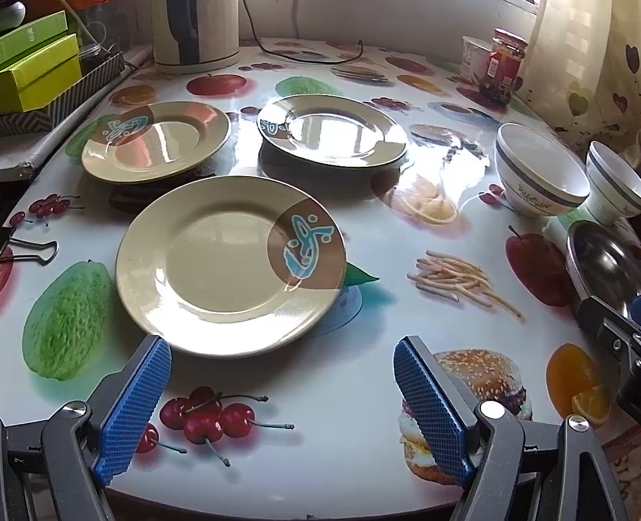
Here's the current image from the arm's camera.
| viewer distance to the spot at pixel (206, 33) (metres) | 0.391 |
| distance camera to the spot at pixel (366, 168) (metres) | 0.272 |
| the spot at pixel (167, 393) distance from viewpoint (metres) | 0.157 |
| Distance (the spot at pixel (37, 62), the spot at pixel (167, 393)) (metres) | 0.464 |
